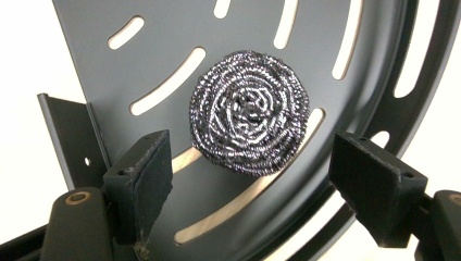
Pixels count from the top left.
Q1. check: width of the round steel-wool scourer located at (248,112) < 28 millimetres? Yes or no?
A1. no

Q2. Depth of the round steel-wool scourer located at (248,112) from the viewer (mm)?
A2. 101 millimetres

